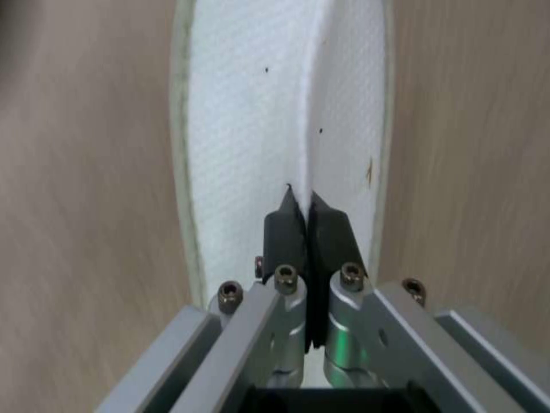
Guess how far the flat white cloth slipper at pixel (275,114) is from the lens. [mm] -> About 160 mm from the camera.
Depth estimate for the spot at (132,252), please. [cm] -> About 24.9 cm.
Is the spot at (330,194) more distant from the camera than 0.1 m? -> Yes.
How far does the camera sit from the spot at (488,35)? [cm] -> 17.5 cm or so.
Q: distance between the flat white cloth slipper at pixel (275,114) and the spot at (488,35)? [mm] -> The distance is about 142 mm.
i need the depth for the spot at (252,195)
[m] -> 0.169 m.
